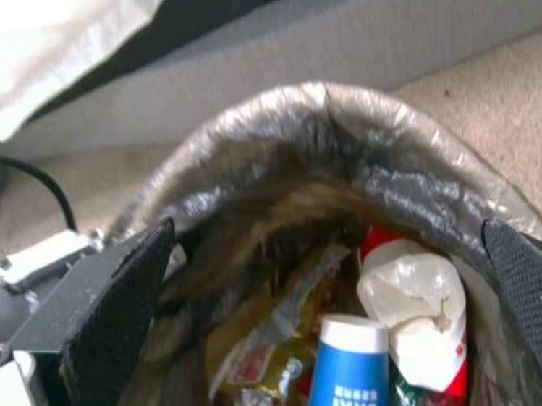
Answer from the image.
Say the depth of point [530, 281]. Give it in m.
0.09 m
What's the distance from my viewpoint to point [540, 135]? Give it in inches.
15 in
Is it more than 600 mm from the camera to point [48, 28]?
nope
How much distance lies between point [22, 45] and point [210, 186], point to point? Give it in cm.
35 cm
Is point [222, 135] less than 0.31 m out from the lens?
yep
